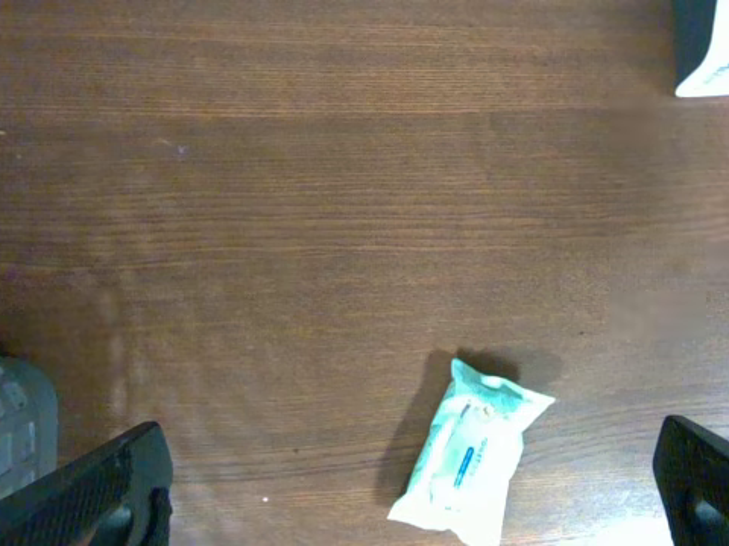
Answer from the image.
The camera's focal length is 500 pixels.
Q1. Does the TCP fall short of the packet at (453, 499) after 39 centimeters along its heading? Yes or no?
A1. no

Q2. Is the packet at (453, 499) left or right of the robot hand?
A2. right

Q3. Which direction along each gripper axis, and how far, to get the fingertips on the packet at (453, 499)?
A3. right by 2.7 centimeters, down by 22.4 centimeters and forward by 17.1 centimeters

